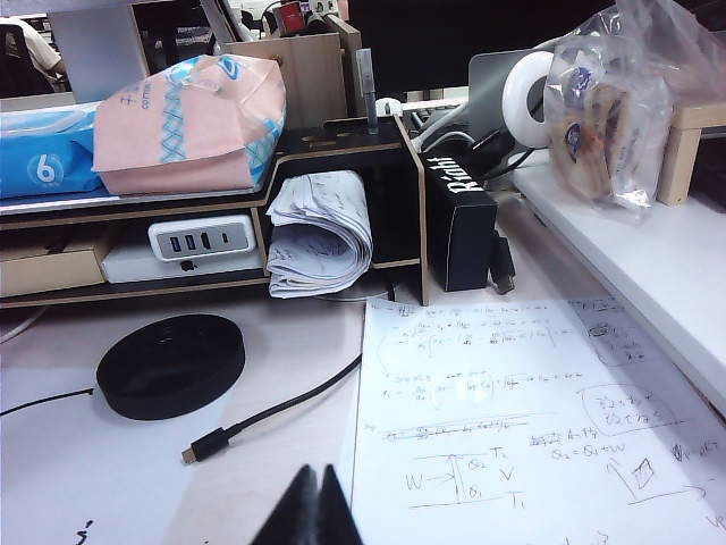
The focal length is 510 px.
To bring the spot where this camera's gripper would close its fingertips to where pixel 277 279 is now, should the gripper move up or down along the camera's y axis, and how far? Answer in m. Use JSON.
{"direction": "up", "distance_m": 0.031}

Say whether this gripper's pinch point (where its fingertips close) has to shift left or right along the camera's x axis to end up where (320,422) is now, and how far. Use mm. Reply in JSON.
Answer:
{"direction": "left", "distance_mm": 22}

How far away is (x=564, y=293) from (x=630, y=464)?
0.178m

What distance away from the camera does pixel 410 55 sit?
73.7 centimetres

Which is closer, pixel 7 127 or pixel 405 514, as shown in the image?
pixel 405 514

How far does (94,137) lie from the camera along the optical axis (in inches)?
13.98

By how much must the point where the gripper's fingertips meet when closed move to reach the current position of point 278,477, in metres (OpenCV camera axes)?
(-0.042, 0.079, 0.194)

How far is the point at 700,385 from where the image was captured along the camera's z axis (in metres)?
0.289

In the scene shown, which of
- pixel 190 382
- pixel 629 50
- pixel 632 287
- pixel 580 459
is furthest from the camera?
pixel 629 50

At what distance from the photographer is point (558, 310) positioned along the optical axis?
0.411 m

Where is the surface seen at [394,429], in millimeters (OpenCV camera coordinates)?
(15, 96, 313)

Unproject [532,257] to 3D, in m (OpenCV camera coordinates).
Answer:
(0.157, -0.013, 0.496)

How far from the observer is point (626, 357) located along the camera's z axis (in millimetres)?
355

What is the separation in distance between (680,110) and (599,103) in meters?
0.057

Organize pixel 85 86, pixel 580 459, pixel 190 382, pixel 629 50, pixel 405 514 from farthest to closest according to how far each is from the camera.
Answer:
pixel 85 86 > pixel 629 50 > pixel 190 382 > pixel 580 459 > pixel 405 514

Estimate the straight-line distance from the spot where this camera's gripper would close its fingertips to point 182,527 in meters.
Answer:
0.215

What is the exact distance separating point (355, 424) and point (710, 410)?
212mm

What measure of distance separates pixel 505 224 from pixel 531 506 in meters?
0.357

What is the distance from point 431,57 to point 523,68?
277 millimetres

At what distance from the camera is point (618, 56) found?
0.401 meters

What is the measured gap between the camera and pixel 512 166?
56.6cm

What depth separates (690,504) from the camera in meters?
0.255

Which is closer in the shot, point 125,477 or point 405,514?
point 405,514

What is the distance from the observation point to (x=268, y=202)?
1.332 feet

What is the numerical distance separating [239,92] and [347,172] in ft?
0.393

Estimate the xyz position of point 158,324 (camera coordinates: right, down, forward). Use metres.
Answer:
(-0.165, 0.042, 0.404)

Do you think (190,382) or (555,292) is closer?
(190,382)
